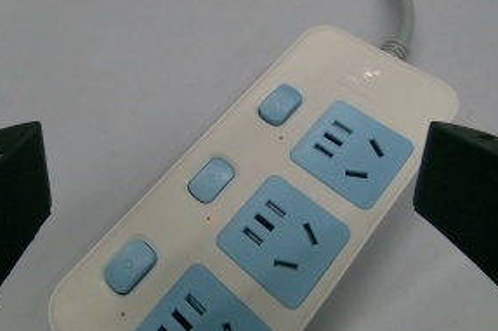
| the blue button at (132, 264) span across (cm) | 1 |
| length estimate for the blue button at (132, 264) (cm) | 2 |
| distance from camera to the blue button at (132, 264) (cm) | 13 |
